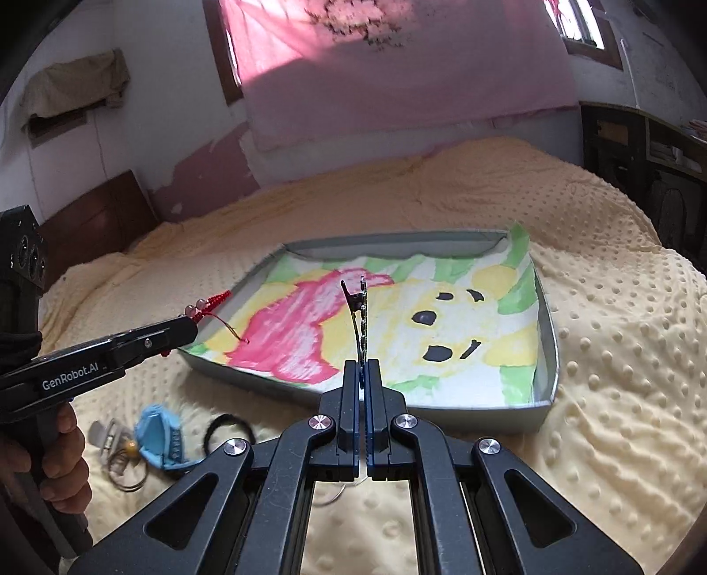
1. Find which of the spot at pixel [321, 177] and the spot at pixel [344, 101] lies farther from the camera.
The spot at pixel [321, 177].
2. is the camera less than 30 inches away from the spot at pixel [286, 309]
Reply YES or NO.
YES.
3. Find the depth of the spot at pixel [416, 87]. In inches, please.
29 inches.
4. What's farther from the viewpoint: the spot at pixel [532, 193] or the spot at pixel [279, 171]?
The spot at pixel [279, 171].
5. Can you tell how far the spot at pixel [534, 361] is from the camera? In inches, please.
6 inches.
6. Quick check: how far is the spot at pixel [534, 361] from the spot at pixel [279, 171]? In inches, please.
47 inches.
